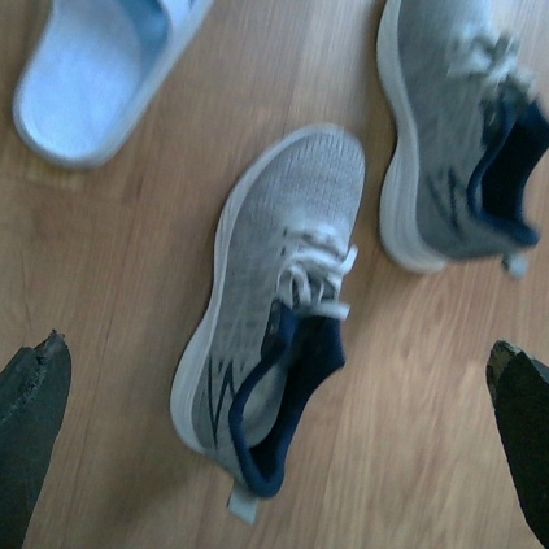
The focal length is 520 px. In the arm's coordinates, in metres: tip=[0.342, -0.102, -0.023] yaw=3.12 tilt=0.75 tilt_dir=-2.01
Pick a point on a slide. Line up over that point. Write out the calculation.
Slide: at (120, 38)
Where the gripper would land: (90, 323)
Error right in the image ≈ 0.000 m
Error up in the image ≈ 0.192 m
Image right, in the arm's axes = (cos(yaw), sin(yaw)) = (cos(3.12), sin(3.12)) = (-1.000, 0.022)
Image up, in the arm's axes = (-sin(yaw), cos(yaw)) = (-0.022, -1.000)
Move = error right · image right + error up · image up = 0.000 · (-1.000, 0.022) + 0.192 · (-0.022, -1.000) = (-0.004, -0.192) m
Goal = tip + move = (0.342, -0.102) + (-0.004, -0.192) = (0.338, -0.294) m
Length of the move = √((-0.004)² + (-0.192)²) = 0.192 m
Lined up already (within 0.02 m)? 0.192 ≥ 0.02, so no
